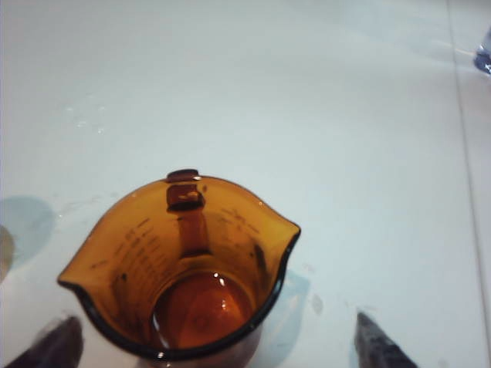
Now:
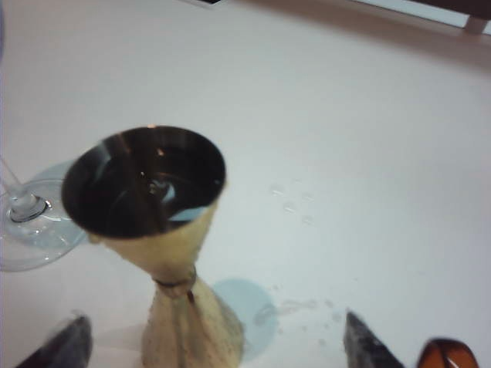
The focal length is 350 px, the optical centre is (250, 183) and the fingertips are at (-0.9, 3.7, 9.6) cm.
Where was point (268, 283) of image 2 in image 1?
[47, 194]
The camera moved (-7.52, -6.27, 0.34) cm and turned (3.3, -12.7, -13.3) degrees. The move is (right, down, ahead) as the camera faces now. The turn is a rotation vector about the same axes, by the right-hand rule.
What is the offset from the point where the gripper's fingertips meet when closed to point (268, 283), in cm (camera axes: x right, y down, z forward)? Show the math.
Match in image 1: (47, 194)
Lens distortion: small
Without the rotation = (47, 194) rotated by (-3.3, 12.7, 13.3) degrees = (140, 178)
Shift in x = 140 - 268 = -128 px
Pixels from centre = 140 - 250 = -110 px
Depth = (focal length * move right - pixels from centre * move ahead) / shift = (350 * (-7.52) - (-110) * 0.34) / (-128) = (-2632 - (-37.4)) / (-128) = -2594.6 / (-128) = 20.3 cm
Right of the camera = (x - centre x) * depth / focal length = (268 - 250) * 20.3 / 350 = 1.0 cm
Down from the camera = (y - centre y) * depth / focal length = (283 - 183) * 20.3 / 350 = 5.8 cm
Offset = (right, down, depth) - fingertips = (1.0, 5.8, 20.3) - (-0.9, 3.7, 9.6) = (1.9, 2.1, 10.7) cm
Between the fingers? no
